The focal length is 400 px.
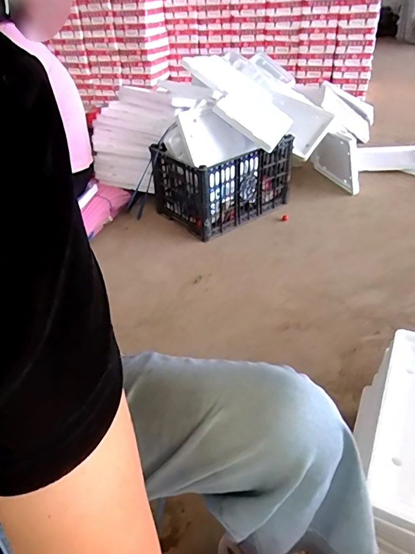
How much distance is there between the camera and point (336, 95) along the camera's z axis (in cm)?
237.1

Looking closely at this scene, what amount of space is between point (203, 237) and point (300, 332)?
1.884ft

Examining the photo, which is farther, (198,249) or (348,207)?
(348,207)

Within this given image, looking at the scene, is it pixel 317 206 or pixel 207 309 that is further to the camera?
pixel 317 206

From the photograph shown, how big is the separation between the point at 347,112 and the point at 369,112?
4.82 inches

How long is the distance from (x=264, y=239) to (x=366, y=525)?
1.12 m

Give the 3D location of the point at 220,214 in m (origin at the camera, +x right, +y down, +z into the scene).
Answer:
(0.052, -0.241, 1.522)

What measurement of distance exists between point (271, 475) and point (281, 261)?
1025 millimetres

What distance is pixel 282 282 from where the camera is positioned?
125.8 cm

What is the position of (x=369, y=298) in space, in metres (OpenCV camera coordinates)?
(0.483, 0.064, 1.177)

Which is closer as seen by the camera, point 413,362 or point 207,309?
point 413,362

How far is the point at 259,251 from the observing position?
1.42 metres

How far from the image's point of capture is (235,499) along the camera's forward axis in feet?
1.34

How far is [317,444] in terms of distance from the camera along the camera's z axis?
1.151ft

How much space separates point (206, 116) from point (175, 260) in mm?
553

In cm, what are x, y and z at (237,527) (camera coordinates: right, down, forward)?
(3.2, 26.4, 41.8)

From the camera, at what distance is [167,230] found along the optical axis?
5.289 ft

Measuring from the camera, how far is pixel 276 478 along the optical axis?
0.37 m

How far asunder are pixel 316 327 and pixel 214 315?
11.90 inches

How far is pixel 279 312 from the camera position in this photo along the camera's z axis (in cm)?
116.3

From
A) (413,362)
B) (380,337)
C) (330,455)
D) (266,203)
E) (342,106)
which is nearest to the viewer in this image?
(330,455)

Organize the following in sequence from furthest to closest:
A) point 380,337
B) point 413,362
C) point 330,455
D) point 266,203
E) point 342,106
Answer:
point 342,106, point 266,203, point 380,337, point 413,362, point 330,455

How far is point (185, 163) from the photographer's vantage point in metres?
1.41
